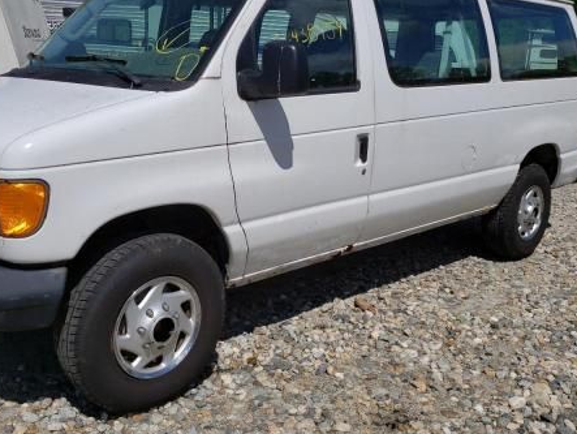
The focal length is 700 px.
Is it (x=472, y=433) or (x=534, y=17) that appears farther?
(x=534, y=17)

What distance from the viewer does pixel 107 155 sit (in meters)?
3.01

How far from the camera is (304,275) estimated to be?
5434 mm

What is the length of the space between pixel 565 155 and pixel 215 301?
395cm

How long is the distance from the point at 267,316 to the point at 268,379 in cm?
82

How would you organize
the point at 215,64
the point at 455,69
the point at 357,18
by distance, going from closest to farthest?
the point at 215,64 < the point at 357,18 < the point at 455,69

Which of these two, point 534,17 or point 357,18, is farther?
point 534,17

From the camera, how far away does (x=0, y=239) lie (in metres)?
2.87

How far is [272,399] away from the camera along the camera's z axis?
371 cm

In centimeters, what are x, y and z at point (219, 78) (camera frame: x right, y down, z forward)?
(-34, -68, 340)

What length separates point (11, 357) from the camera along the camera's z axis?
154 inches

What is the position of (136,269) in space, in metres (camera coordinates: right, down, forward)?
(-0.69, 0.24, 3.17)

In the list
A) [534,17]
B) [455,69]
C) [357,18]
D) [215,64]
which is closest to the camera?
[215,64]

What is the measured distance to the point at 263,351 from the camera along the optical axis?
166 inches

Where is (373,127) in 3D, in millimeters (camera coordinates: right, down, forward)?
(505, -539, 4214)

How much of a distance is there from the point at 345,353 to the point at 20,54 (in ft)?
25.7

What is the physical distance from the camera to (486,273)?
586cm

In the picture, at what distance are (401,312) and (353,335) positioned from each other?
56cm

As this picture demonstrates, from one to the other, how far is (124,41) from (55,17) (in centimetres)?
953

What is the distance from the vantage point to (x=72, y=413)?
3.42 meters

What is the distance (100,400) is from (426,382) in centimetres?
180

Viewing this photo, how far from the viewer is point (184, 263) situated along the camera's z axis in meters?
3.36
